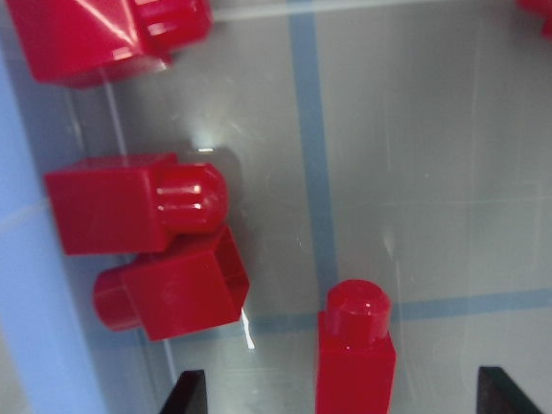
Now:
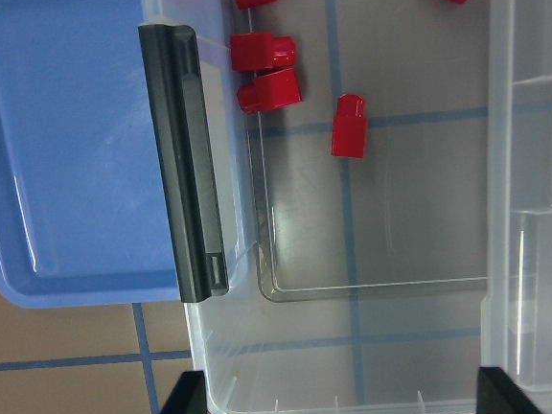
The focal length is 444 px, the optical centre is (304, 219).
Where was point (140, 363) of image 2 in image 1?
out of view
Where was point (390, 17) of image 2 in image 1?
[449, 98]
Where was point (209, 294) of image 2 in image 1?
out of view
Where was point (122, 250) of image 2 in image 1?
out of view
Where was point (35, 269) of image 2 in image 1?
out of view
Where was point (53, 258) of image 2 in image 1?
out of view
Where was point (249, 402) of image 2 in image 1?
out of view
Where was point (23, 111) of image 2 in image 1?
out of view
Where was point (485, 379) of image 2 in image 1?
on the gripper
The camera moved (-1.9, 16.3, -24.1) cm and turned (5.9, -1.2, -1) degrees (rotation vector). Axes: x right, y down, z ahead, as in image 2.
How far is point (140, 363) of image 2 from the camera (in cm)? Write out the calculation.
Same point in image 1: out of view, so can't triangulate
Estimated depth ≈ 51.0 cm
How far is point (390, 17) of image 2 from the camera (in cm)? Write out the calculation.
Same point in image 1: (449, 98)
Lens distortion: small
With the camera's turn undone = (449, 98) rotated by (-5.9, 1.2, 1) degrees = (458, 148)
Disparity in y = 148 − 17 = 131 px
Pixels from centre = 148 − 219 = -71 px
Depth = (focal length × move down − pixels from centre × move ahead) ÷ disparity = (444 × 16.3 − (-71) × (-24.1)) ÷ 131 = (7237.2 − 1711.1) ÷ 131 = 5526.1 ÷ 131 = 42.2 cm
